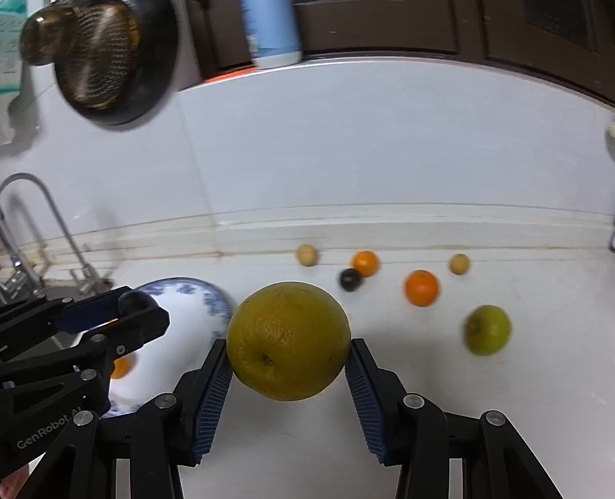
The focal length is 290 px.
Do you think the point at (489, 118) or the point at (459, 231) is closer to the camera?
point at (489, 118)

Compute the depth of the point at (326, 219) in camera coordinates. (Unit: inches) Leave out the unit.
15.3

Give the 3D distance separating the point at (489, 118) and the point at (155, 81). (Unit: inches) Leave out the unit.
15.9

Need depth of the point at (141, 242) from the camera. (Unit: inches) Leave out the unit.
17.1

camera to the point at (209, 72) distance pls
(Unit: inches) Leave out the unit.
13.4

